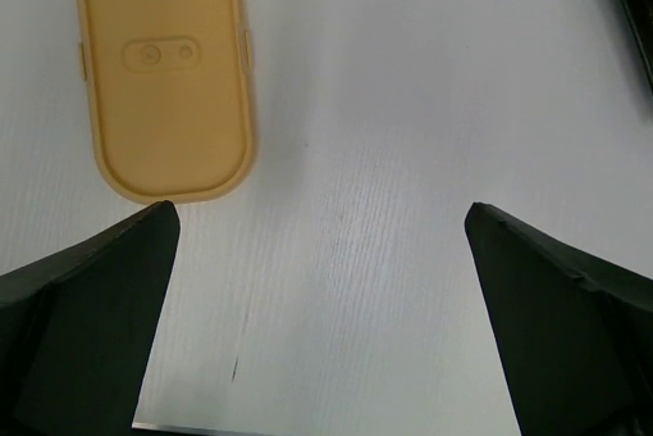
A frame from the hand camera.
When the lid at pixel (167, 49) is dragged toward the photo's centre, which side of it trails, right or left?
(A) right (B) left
(B)
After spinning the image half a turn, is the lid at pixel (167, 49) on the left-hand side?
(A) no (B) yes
(A)
